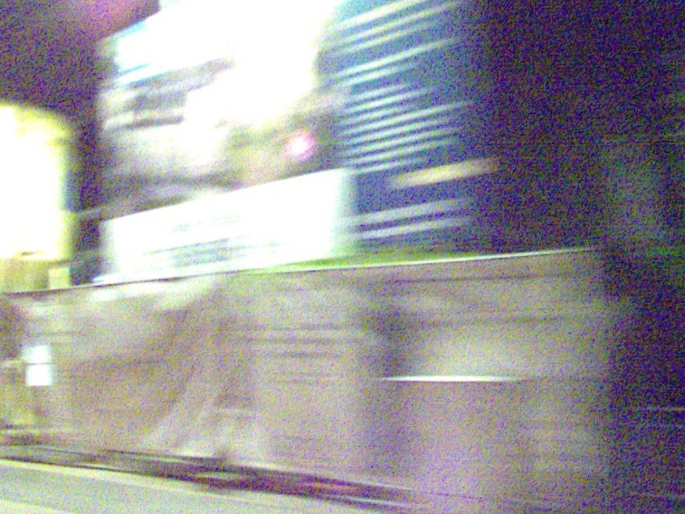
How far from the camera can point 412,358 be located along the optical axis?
280 inches

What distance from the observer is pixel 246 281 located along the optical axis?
8.34 metres

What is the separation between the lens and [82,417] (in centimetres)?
961

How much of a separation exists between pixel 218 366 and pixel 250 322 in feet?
1.79

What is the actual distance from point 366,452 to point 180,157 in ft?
13.4

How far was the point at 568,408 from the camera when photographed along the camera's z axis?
6.18 metres

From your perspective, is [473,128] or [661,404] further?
[473,128]

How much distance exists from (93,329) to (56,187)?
472 cm

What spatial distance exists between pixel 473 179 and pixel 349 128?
1.43 metres

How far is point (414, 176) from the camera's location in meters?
7.83

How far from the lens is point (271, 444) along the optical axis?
7.99m

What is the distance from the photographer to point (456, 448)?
6379mm

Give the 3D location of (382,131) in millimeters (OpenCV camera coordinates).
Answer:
(348, -1065, 8087)

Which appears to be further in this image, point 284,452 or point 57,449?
point 57,449

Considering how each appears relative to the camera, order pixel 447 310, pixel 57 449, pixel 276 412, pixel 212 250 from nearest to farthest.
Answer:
pixel 447 310 → pixel 276 412 → pixel 212 250 → pixel 57 449

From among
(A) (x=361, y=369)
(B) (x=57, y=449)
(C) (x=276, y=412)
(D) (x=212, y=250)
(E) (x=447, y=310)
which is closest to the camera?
(E) (x=447, y=310)

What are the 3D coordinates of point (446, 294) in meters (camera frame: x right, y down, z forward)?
(0.78, 0.28, 6.85)

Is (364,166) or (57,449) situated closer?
(364,166)

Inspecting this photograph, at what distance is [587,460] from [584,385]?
0.49 m

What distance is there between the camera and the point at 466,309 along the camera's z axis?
22.1ft

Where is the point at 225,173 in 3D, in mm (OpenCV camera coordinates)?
(-1203, -828, 9322)

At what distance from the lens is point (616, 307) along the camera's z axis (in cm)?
693

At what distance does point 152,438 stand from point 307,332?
2.23 meters
